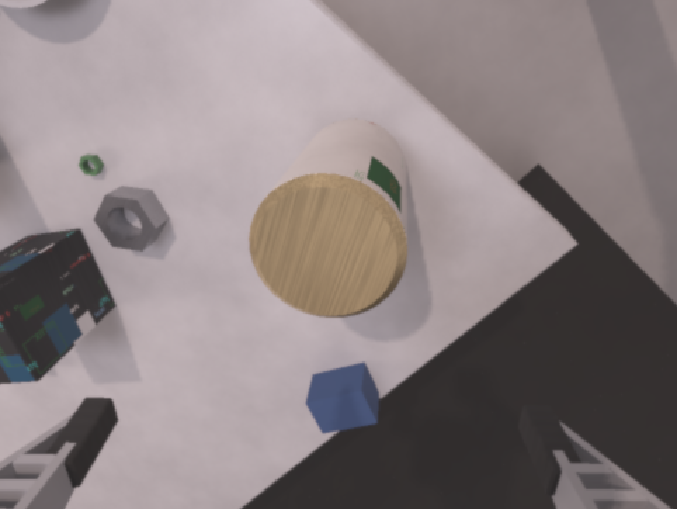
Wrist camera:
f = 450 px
The picture puts the block at pixel (343, 398) at a depth of 338 mm.
The z-distance from the camera to the nut at pixel (120, 222) is 323 mm.
The estimated depth of the box at pixel (38, 304) from the camera is 296 mm.
From the viewpoint of this photo, the surface at (75, 75) is 288 mm away.
The distance between the lens and the can at pixel (336, 222) is 177 mm.
As for the surface at (158, 6) and the surface at (461, 295), the farther away is the surface at (461, 295).
